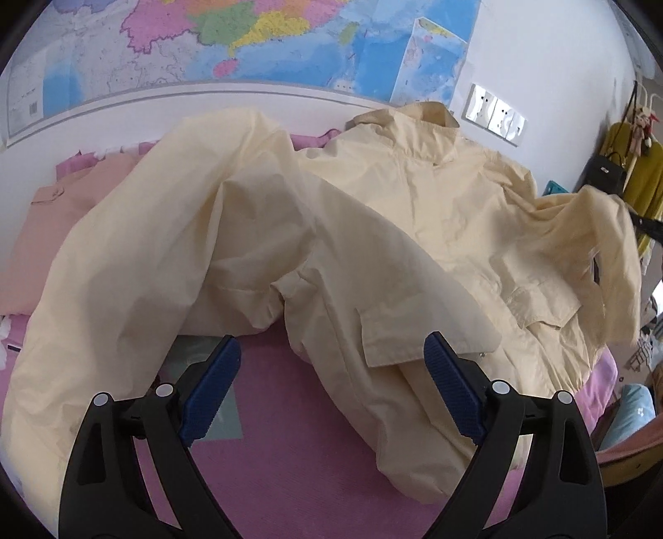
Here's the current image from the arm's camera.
point x=156, y=88 distance from viewpoint	26.5 centimeters
point x=408, y=80 range from camera	36.0 centimeters
closest between point x=485, y=86 and point x=279, y=426	point x=279, y=426
point x=443, y=258 distance to camera	30.2 centimeters
